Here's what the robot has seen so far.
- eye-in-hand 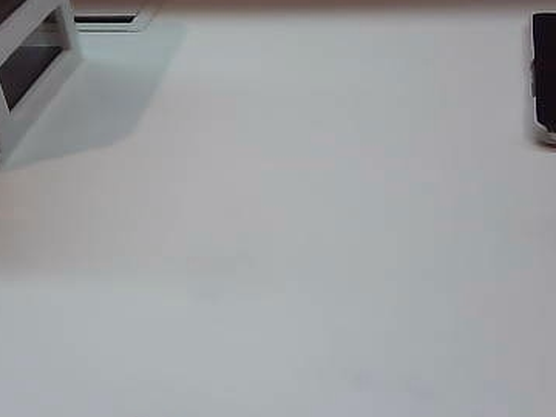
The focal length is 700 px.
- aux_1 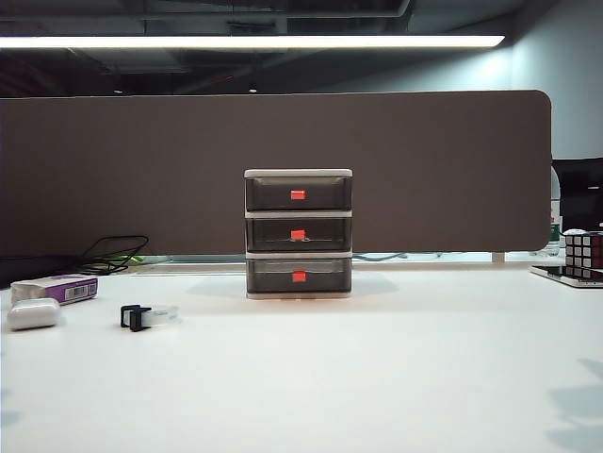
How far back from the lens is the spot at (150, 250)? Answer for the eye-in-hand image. About 338 mm
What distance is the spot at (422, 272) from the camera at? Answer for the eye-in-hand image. About 320 mm
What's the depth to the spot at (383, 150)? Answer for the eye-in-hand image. About 399 mm
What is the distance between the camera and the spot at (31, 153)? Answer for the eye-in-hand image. About 412 mm
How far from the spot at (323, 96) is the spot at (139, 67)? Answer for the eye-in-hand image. About 142 mm
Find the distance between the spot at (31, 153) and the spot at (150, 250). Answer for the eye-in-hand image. About 126 mm
